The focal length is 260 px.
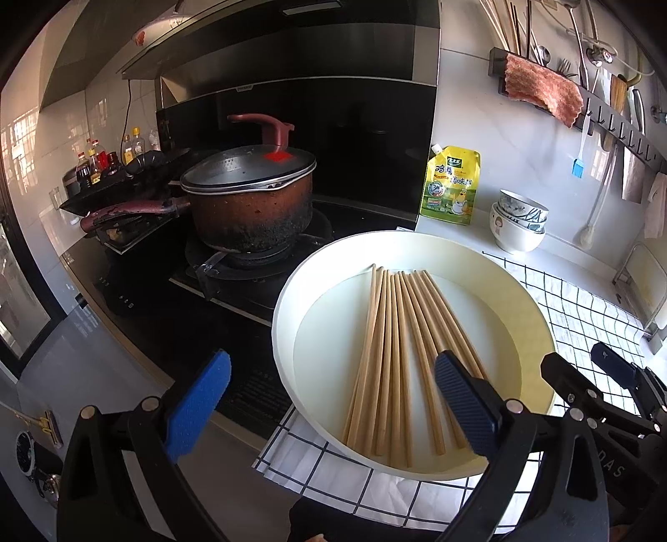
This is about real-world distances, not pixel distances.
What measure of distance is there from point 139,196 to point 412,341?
0.544 meters

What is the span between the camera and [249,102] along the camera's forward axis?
0.492 m

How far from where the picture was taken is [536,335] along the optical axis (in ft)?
0.704

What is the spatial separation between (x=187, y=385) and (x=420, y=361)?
0.222 m

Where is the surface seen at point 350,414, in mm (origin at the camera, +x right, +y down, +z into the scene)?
(15, 116, 199)

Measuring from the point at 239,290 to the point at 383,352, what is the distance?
0.208m

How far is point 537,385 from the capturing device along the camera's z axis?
0.177m

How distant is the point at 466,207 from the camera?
508mm

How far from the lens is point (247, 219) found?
28.1 cm

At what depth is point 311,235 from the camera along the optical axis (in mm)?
359

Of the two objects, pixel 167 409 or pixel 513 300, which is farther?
pixel 513 300

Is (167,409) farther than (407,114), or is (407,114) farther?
(407,114)

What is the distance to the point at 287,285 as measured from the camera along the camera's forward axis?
0.778 ft

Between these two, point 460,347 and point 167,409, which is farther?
point 460,347

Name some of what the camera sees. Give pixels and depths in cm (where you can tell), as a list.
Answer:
- blue brush [579, 163]
- black-and-white checked cloth [591, 316]
- lid [236, 168]: 26.7 cm
- round white basin [288, 292]: 23.8 cm
- wall rack [537, 62]
- yellow seasoning pouch [450, 187]: 50.4 cm

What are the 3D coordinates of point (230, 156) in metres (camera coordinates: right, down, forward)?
(-0.135, -0.162, 0.289)

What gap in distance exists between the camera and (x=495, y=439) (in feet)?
0.182

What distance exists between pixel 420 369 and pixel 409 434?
7.1cm
